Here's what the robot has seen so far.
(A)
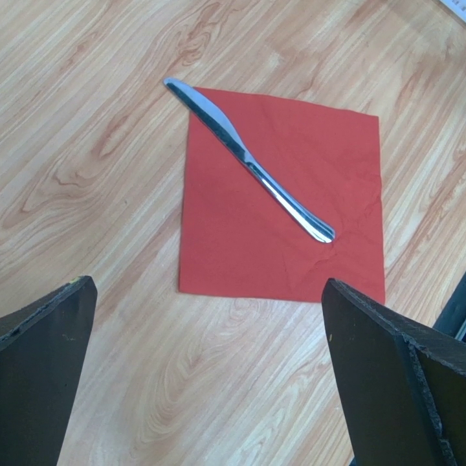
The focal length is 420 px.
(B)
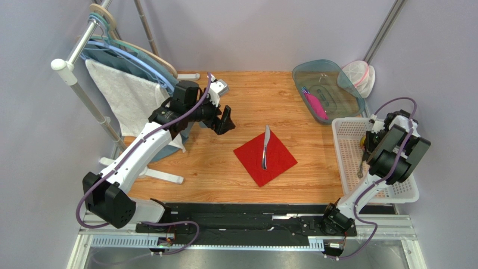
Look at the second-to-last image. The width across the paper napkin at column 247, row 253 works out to twenty centimetres.
